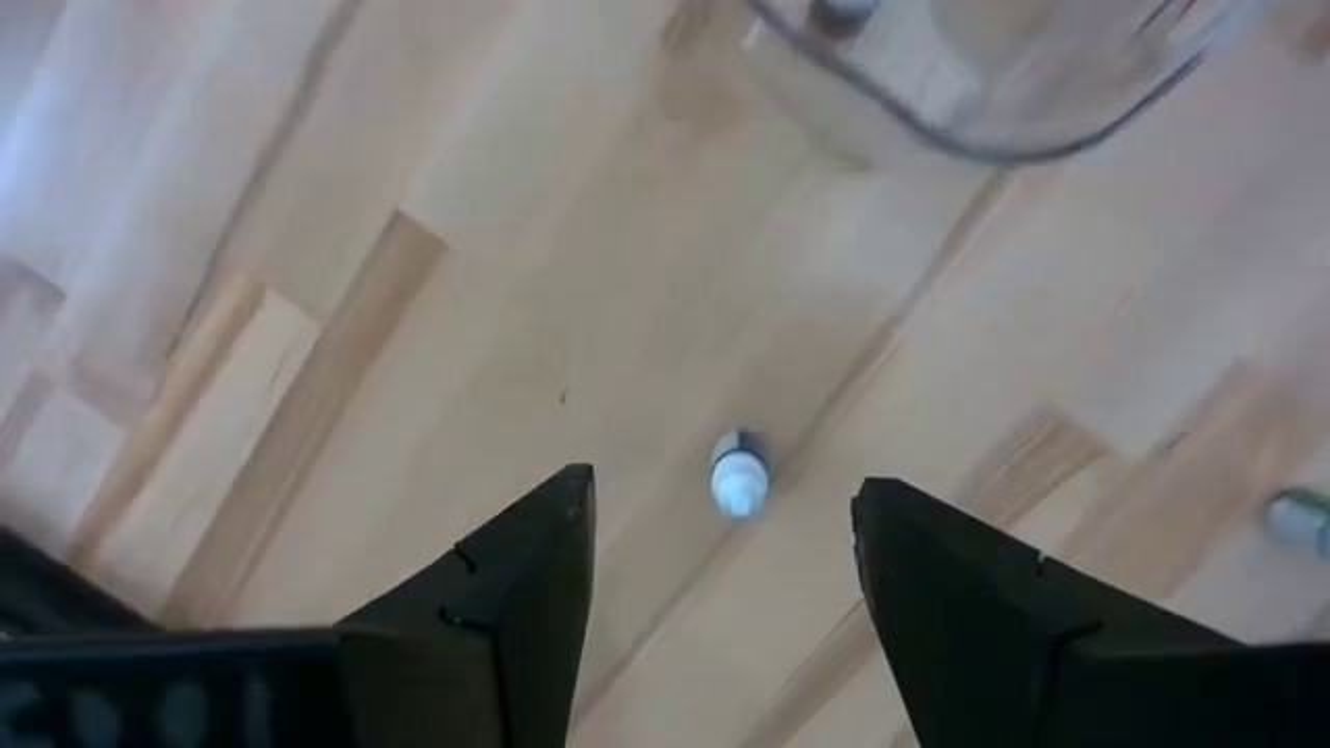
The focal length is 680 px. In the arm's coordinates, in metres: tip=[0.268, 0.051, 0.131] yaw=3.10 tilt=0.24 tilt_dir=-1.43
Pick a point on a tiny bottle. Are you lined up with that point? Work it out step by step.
Tiny bottle: at (740, 472)
Spot straight below the gripper: (717, 394)
Gap right in the image ≈ 0.007 m
Gap up in the image ≈ -0.023 m
Image right, in the arm's axes = (cos(yaw), sin(yaw)) = (cos(3.10), sin(3.10)) = (-0.999, 0.042)
Image up, in the arm's axes = (-sin(yaw), cos(yaw)) = (-0.042, -0.999)
Move = gap right × image right + gap up × image up = 0.007 × (-0.999, 0.042) + (-0.023) × (-0.042, -0.999) = (-0.006, 0.023) m
Goal = tip + move = (0.268, 0.051) + (-0.006, 0.023) = (0.262, 0.074) m
Length of the move = √((-0.006)² + 0.023²) = 0.024 m
Lined up (within 0.02 m)? 0.024 ≥ 0.02, so no
